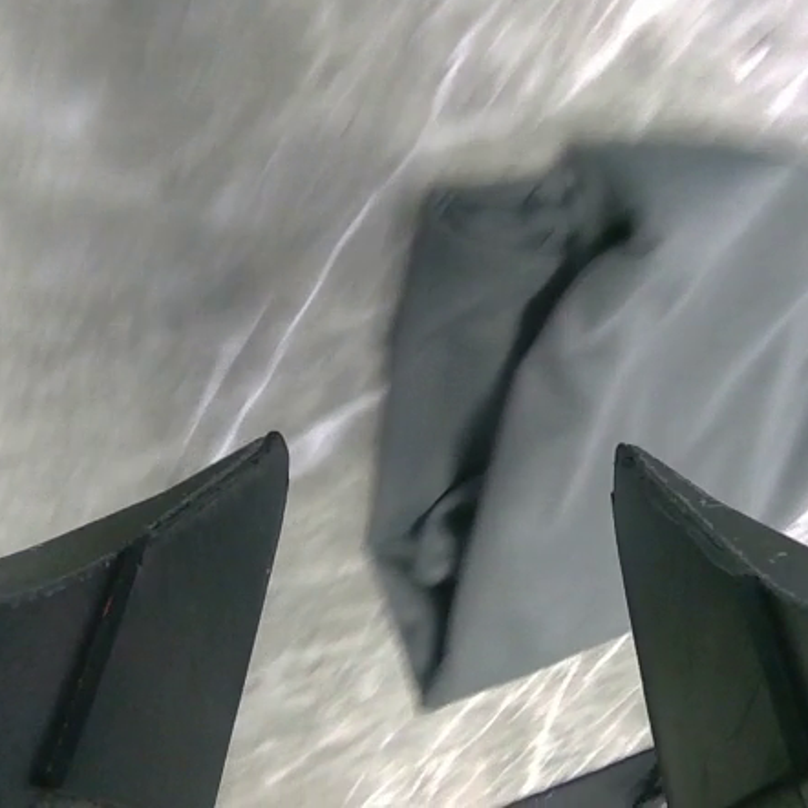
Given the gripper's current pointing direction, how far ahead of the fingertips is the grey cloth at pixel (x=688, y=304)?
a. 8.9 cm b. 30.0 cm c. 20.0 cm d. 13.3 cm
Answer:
a
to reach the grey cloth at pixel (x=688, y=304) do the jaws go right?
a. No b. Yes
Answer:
b
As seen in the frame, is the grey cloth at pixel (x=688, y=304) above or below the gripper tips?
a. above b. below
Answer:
a
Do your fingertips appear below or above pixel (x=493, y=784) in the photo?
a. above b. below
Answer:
a
